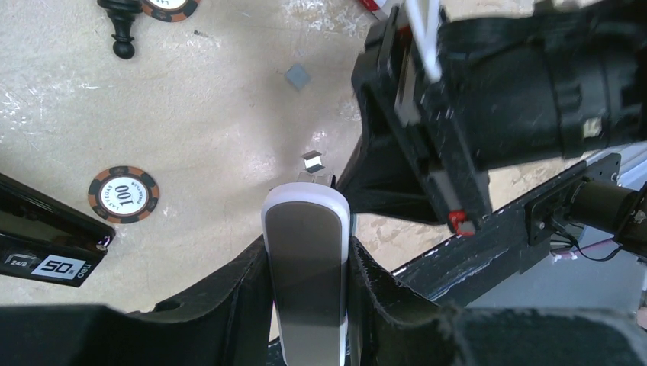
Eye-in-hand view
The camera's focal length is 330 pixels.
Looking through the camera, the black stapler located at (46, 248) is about 171 millimeters away.
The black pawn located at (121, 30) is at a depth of 181 millimeters.
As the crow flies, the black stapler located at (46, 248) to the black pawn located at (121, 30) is 125 millimeters.
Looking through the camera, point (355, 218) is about 306 millimeters away.
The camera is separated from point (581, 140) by 121 millimeters.
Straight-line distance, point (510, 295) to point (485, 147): 432 millimeters.
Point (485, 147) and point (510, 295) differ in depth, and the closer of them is point (485, 147).
